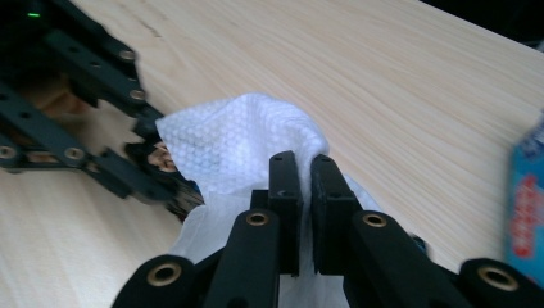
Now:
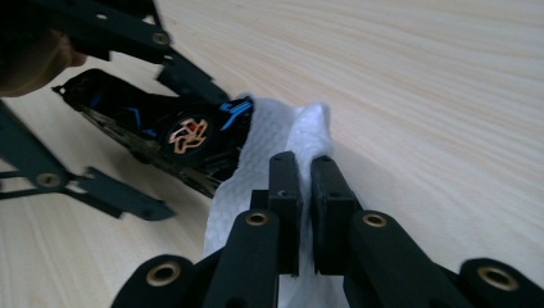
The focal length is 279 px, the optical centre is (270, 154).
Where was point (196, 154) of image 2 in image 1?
moved
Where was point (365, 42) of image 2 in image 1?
[343, 98]
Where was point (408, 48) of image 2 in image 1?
[376, 113]
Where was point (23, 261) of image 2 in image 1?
out of view
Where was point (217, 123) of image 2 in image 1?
moved
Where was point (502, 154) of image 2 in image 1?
[431, 218]
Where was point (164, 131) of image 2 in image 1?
moved
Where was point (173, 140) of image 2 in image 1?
moved
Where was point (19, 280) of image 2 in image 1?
out of view
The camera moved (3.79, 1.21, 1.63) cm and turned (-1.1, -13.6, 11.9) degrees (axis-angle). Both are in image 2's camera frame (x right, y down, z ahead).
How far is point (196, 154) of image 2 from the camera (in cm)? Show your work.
Match in image 1: it moved, so can't triangulate
Depth by eye ≈ 10.9 cm
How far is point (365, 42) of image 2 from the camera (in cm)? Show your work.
Match in image 1: (343, 98)
Lens distortion: small
Without the rotation = (343, 98) rotated by (1.1, 13.6, -11.9) degrees = (404, 64)
Parallax in x = 404 - 365 = 39 px
Pixels from centre = 404 - 270 = 134 px
Depth = (focal length × move right - pixels from centre × move ahead) / parallax = (279 × 3.79 - 134 × 1.63) / 39 = (1057.41 - 218.42) / 39 = 838.99 / 39 = 21.5 cm
